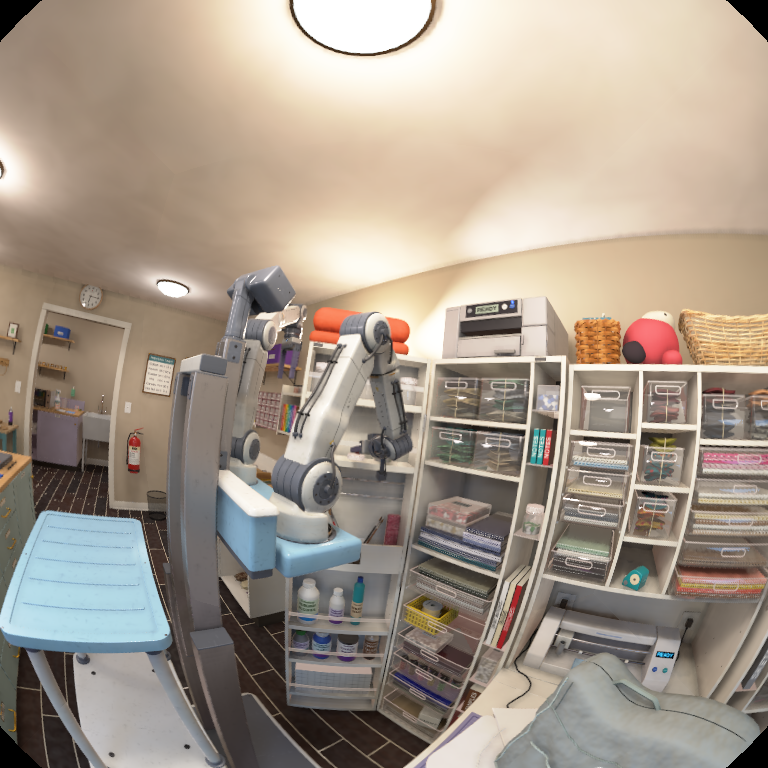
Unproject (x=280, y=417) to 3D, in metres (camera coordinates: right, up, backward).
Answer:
(-0.814, -0.263, -2.338)

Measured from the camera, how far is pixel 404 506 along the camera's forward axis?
1.089 m

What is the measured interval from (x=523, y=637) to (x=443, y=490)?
0.641 meters

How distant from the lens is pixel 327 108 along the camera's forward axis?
0.682 meters

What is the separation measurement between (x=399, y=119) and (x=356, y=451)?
3.472 feet

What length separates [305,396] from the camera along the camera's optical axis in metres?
1.006

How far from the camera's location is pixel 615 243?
3.372 ft

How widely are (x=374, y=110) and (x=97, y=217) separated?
1.756 meters

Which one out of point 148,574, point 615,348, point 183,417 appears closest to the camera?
point 148,574

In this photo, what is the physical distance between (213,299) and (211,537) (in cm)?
281.9

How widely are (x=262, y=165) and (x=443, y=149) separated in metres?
0.696

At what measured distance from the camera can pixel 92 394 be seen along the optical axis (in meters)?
3.428

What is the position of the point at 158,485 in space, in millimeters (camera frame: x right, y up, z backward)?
(-2658, -1196, -2845)

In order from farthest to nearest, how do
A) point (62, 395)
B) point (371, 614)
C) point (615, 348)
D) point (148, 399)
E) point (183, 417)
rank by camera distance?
point (62, 395)
point (148, 399)
point (371, 614)
point (615, 348)
point (183, 417)

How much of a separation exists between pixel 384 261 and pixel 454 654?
1991 millimetres

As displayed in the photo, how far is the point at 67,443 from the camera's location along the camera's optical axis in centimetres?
269.8

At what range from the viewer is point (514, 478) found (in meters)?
0.809

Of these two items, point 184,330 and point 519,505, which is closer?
point 519,505

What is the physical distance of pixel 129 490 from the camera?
8.421ft

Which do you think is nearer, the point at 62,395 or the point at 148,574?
the point at 148,574

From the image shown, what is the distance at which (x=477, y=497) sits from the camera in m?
1.200

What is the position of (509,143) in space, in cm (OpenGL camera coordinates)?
(40.5, 77.7, -73.2)

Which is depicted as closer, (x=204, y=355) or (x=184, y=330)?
(x=204, y=355)
